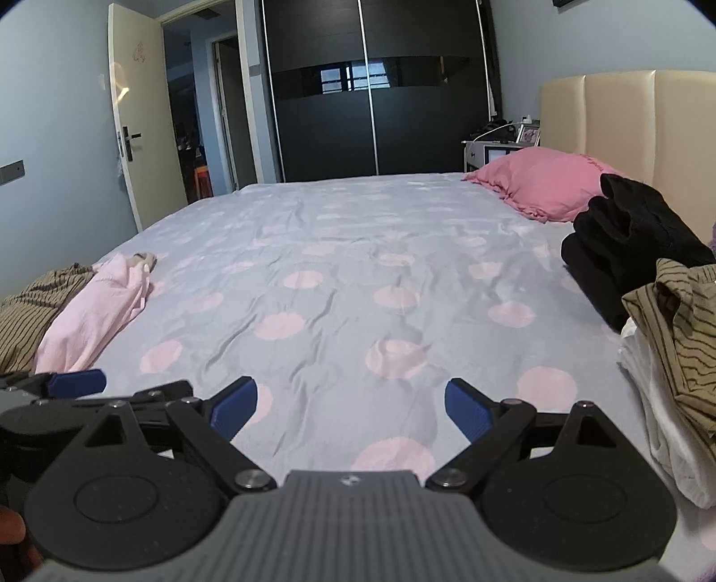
Prompt: What's the spatial distance between the spot at pixel (70, 331) and the spot at pixel (190, 565)? [centimeters]
Response: Just about 55.5 centimeters.

Prompt: Distance of the spot at pixel (239, 32) from the lens? [centimeters]
Response: Around 182.7 centimeters.

Prompt: Is the spot at pixel (70, 331) set back farther from the camera than the spot at pixel (410, 251)?
Response: no

